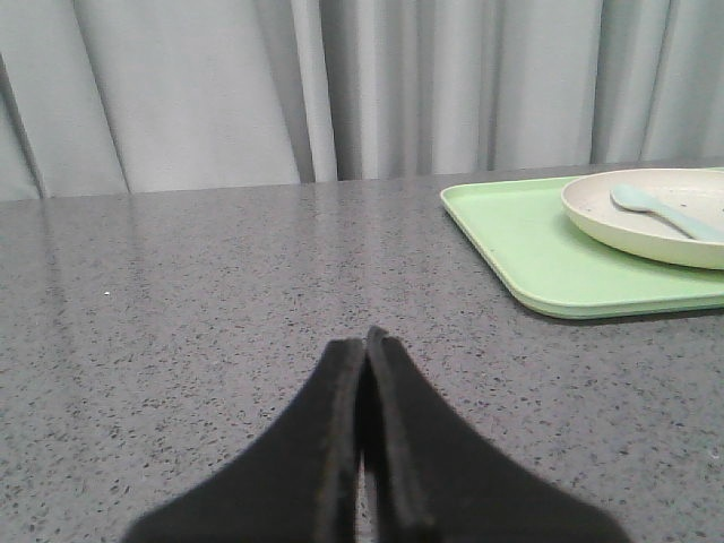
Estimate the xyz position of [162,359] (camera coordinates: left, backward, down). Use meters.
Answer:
(0.108, -0.301, 0.061)

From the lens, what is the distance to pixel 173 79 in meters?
0.594

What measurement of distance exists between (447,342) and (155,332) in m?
0.171

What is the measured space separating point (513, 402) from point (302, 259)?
21.5cm

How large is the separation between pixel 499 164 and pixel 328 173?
21.8cm

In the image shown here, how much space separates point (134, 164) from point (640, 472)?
57.8 centimetres

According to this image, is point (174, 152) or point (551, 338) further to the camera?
point (174, 152)

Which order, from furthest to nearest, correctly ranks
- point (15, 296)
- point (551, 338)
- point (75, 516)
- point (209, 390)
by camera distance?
point (15, 296)
point (551, 338)
point (209, 390)
point (75, 516)

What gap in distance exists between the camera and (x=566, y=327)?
0.314 metres

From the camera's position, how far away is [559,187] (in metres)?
0.566

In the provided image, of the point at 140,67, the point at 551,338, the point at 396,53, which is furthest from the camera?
the point at 396,53

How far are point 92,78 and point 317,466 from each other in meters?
0.617

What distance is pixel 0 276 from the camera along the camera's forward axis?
42.1cm

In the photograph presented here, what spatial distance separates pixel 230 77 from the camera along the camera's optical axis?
59.8 cm

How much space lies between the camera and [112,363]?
29.9 centimetres

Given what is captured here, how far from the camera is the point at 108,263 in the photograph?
17.26 inches

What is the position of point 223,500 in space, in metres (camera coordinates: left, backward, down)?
(0.015, -0.062, 0.028)

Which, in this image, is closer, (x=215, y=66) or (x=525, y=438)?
(x=525, y=438)

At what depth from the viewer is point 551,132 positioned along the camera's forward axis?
2.177 ft

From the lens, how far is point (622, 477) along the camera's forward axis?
210 millimetres

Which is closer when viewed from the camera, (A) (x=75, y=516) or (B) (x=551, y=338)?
(A) (x=75, y=516)

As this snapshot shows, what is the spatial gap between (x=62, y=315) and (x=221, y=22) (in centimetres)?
35.6

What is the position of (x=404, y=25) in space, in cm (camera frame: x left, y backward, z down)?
(-4.6, -61.9, -24.5)
